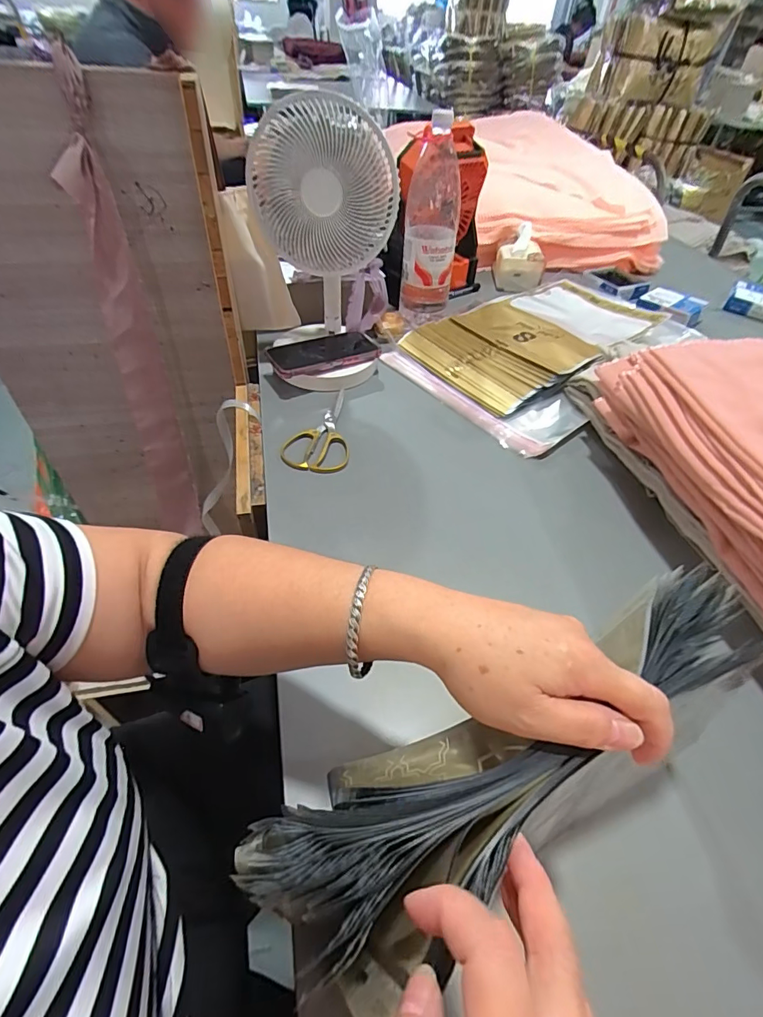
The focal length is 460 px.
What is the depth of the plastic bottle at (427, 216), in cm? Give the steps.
Opposite edges: (439, 109), (424, 320)
True span ≈ 37.0 cm
Apparent span = √((439 - 424)² + (320 - 109)²) = 212 px
Distance from the camera = focal length · true span / apparent span = 460 · 37.0 / 212 = 80.3 cm
